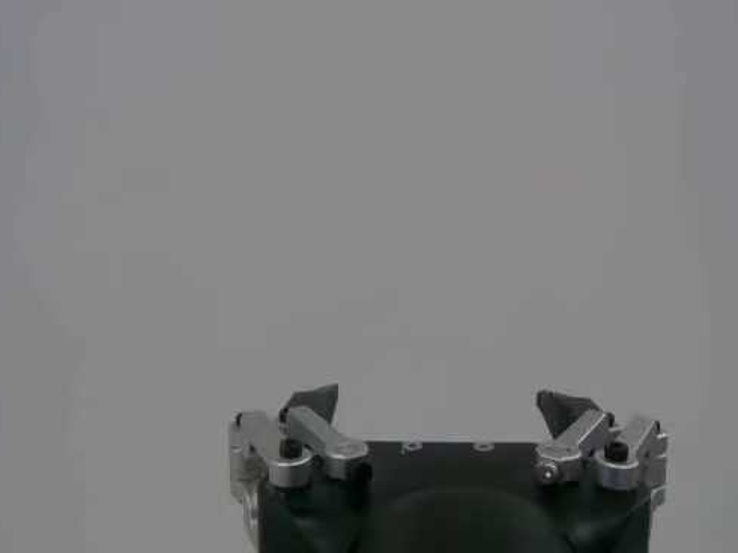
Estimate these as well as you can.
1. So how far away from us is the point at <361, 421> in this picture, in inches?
19.5
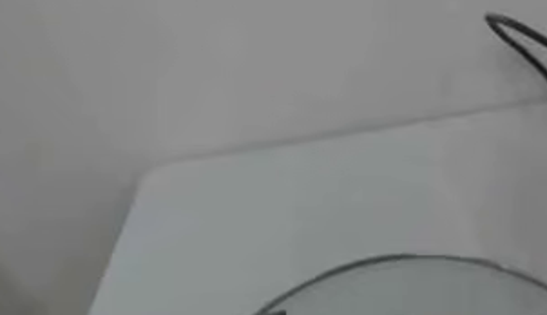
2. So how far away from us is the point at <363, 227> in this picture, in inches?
19.4
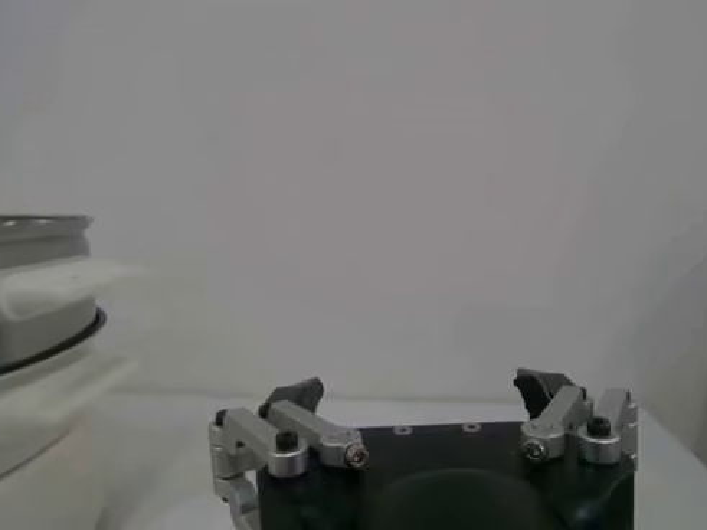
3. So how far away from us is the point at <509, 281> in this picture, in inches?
19.2
